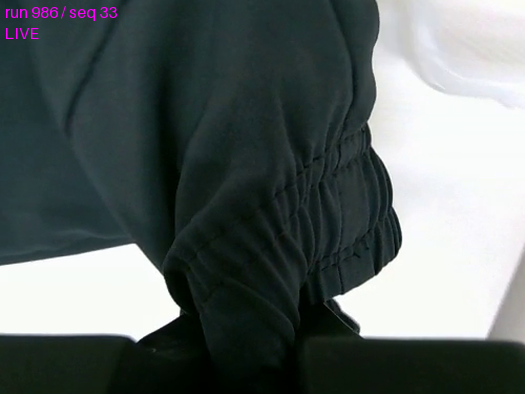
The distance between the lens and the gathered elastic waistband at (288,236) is 0.100 m.
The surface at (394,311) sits 0.376 m from the camera.
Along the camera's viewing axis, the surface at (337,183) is 0.126 m out.
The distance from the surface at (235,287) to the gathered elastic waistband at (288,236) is 0.021 m.
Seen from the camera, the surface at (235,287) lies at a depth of 0.087 m.
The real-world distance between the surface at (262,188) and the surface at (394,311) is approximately 0.321 m.
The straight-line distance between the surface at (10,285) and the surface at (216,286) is 0.253 m.
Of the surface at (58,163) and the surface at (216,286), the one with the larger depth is the surface at (58,163).
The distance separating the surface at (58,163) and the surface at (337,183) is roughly 0.191 m.
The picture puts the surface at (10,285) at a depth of 0.282 m.
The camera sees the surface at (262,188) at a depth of 0.101 m.
